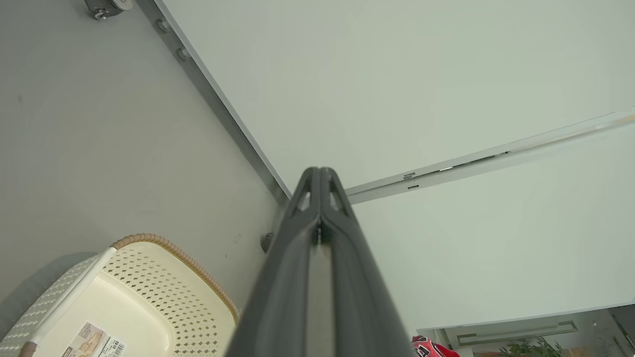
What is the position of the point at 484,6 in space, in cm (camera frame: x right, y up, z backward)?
(36.1, 37.0, -56.4)

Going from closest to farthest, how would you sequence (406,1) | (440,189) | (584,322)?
(406,1) < (440,189) < (584,322)

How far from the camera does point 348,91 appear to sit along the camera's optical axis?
717 mm

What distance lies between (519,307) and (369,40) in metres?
1.375

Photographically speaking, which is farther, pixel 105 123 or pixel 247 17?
pixel 247 17

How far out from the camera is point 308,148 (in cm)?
84.7

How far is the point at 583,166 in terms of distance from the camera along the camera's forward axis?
0.787 metres

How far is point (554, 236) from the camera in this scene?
3.189ft

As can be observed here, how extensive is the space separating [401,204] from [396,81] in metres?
0.439

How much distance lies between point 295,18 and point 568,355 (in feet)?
19.720

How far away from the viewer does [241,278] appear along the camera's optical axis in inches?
29.63

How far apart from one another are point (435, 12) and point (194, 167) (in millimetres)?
679

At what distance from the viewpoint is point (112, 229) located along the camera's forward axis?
0.484m

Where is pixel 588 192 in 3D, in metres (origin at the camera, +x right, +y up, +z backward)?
(0.843, -0.045, -0.840)

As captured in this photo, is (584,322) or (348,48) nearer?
(348,48)

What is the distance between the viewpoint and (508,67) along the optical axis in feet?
2.096

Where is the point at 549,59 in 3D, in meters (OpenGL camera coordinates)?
(0.544, 0.277, -0.615)

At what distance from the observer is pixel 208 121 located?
791mm

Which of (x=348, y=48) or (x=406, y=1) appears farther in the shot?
(x=348, y=48)

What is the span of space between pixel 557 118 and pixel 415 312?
1071mm

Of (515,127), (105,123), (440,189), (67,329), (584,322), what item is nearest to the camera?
(67,329)

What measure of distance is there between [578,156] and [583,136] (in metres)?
0.063

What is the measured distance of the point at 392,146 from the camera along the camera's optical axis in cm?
81.0
